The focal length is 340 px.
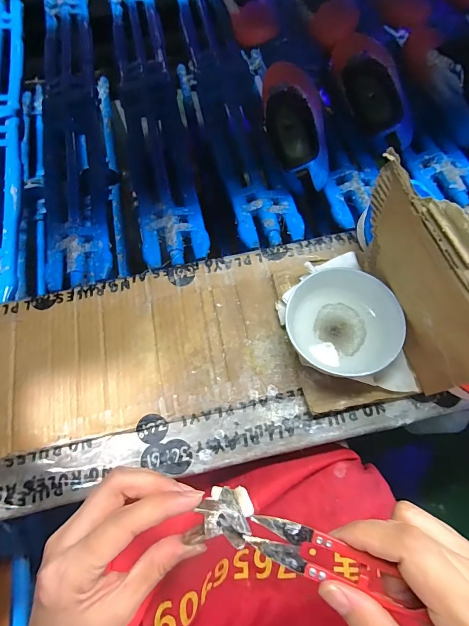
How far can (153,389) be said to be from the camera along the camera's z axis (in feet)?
1.221

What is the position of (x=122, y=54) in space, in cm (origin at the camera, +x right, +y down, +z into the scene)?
(-21.8, -50.4, 66.1)

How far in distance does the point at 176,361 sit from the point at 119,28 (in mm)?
726

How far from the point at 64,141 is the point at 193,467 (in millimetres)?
565

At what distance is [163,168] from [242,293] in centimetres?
27.4

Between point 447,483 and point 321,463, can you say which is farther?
point 447,483

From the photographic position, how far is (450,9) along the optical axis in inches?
24.20

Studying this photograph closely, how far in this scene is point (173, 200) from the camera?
51.9cm

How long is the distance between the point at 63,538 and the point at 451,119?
27.38 inches

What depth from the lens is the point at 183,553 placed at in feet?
0.689

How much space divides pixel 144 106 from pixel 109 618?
0.632 meters

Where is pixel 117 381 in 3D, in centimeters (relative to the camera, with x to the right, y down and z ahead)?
(-13.0, 7.6, 37.7)

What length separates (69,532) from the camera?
0.199 meters

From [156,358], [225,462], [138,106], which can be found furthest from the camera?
[138,106]

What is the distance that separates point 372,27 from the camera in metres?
0.610

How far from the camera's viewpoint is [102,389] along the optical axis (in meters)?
0.376

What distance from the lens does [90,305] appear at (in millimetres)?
413

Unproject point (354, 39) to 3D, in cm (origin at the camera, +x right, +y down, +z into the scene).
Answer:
(21.3, -48.4, 60.2)

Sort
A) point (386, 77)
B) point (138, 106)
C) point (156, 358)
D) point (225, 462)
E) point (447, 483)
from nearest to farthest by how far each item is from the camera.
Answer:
point (225, 462)
point (156, 358)
point (386, 77)
point (138, 106)
point (447, 483)

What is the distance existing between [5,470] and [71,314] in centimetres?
17.7

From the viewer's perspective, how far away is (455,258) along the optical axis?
0.725 ft

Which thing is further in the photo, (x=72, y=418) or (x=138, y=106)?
(x=138, y=106)

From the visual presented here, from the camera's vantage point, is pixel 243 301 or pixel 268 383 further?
pixel 243 301
